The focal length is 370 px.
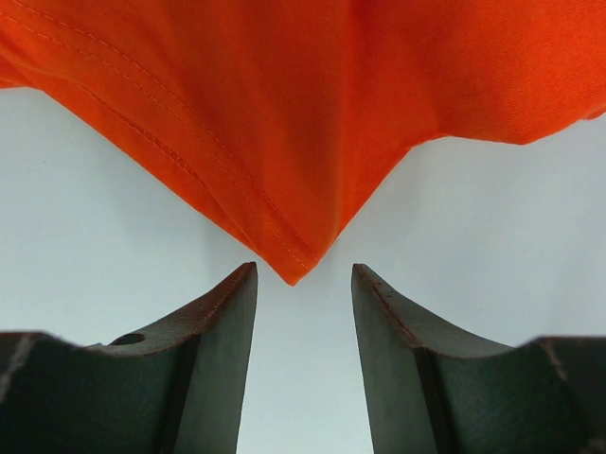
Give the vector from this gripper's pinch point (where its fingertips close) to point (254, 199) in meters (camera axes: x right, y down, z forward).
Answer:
(-0.020, -0.029, -0.003)

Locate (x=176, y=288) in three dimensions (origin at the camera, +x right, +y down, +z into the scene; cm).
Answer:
(-6.2, 2.8, 17.6)

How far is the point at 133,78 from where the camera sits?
4.92 inches

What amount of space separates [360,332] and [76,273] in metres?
0.132

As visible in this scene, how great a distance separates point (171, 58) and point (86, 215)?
0.078m

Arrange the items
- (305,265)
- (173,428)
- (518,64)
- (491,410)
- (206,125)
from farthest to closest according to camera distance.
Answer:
(305,265), (206,125), (518,64), (173,428), (491,410)

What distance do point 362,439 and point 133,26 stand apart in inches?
9.89

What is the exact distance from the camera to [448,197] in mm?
165

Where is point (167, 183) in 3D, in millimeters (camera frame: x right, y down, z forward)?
(-56, -18, 147)

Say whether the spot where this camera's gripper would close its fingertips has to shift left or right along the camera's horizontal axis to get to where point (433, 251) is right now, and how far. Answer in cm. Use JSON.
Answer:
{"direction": "right", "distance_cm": 6.2}

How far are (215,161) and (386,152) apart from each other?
0.067 metres

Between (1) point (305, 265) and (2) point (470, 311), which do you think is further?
(2) point (470, 311)

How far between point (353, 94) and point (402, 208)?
0.198ft

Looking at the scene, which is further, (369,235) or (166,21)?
(369,235)

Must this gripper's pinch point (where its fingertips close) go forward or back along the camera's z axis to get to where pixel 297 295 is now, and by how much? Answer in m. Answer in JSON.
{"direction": "forward", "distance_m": 0.034}

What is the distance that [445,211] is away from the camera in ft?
0.552

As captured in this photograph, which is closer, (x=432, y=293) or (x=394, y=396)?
(x=394, y=396)

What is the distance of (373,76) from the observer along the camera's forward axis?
0.122 metres

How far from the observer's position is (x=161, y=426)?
61mm

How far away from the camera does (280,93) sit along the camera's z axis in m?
0.125

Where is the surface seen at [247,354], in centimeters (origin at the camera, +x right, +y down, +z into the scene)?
(-2.0, 4.3, 12.7)

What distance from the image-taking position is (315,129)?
0.132 metres

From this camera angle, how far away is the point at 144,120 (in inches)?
5.22

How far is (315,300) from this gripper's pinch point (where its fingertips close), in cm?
4.1

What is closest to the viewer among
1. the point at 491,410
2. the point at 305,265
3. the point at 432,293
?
the point at 491,410

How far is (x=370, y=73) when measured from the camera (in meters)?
0.122

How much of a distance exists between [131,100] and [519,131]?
124 mm
